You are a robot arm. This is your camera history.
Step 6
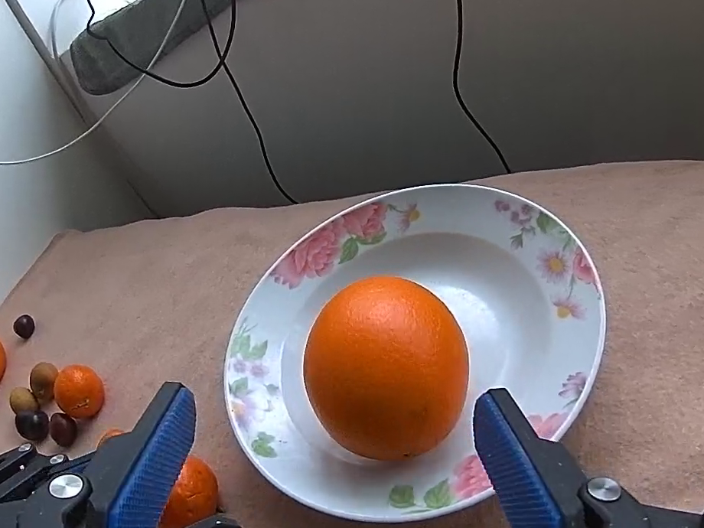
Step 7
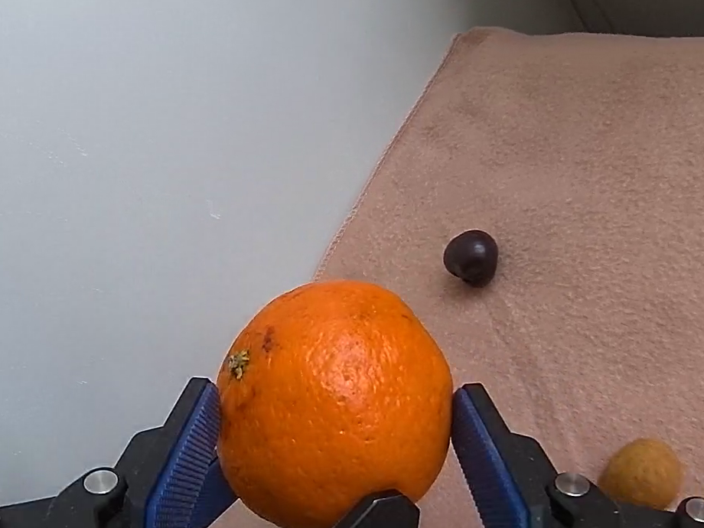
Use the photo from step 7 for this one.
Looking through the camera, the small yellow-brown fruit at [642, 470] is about 0.101 m away.
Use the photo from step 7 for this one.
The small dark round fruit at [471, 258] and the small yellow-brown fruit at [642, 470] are 0.110 m apart.
